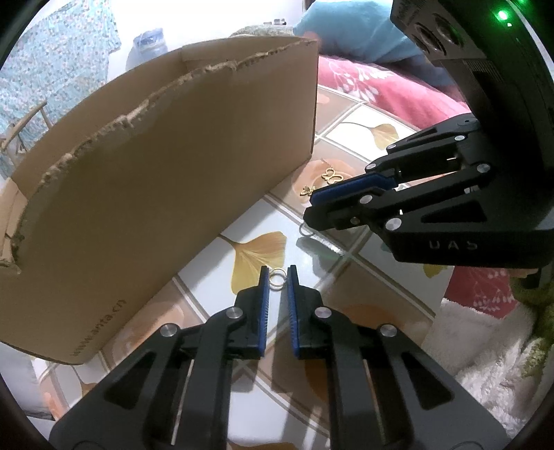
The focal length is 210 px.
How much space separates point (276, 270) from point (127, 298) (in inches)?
4.08

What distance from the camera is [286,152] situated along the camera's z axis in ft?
0.54

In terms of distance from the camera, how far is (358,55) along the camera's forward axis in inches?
13.96

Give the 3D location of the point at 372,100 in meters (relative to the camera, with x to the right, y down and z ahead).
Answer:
(0.157, -0.199, 0.289)

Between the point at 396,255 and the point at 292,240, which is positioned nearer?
the point at 396,255

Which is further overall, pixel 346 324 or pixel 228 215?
pixel 228 215

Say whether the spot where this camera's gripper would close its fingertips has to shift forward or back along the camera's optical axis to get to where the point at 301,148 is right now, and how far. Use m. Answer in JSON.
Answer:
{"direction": "forward", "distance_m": 0.049}

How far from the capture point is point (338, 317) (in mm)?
75

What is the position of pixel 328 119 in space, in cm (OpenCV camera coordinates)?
(6.0, -12.2, 23.1)

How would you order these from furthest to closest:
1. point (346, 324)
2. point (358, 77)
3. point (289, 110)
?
point (358, 77), point (289, 110), point (346, 324)

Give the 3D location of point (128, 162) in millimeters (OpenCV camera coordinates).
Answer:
(-62, -24, 70)

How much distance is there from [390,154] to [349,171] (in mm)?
66

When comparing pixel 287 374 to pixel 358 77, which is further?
pixel 358 77

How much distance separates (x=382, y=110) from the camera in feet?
0.78

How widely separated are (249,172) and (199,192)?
0.135 ft

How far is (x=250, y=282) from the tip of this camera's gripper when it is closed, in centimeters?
1.9

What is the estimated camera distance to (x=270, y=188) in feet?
0.58

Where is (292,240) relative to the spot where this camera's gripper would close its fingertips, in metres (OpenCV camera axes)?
(0.010, -0.021, 0.020)

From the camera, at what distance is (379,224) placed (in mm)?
89

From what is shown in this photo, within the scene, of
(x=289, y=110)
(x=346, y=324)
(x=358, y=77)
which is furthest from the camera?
(x=358, y=77)

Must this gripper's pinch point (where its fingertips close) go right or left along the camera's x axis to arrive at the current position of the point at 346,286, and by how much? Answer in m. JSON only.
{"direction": "right", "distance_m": 0.044}

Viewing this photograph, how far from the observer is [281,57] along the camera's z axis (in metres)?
0.10

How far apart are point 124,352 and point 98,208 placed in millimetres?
112

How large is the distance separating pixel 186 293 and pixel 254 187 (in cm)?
9.2

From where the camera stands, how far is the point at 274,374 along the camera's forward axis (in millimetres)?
98

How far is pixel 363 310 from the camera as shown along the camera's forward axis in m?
0.12
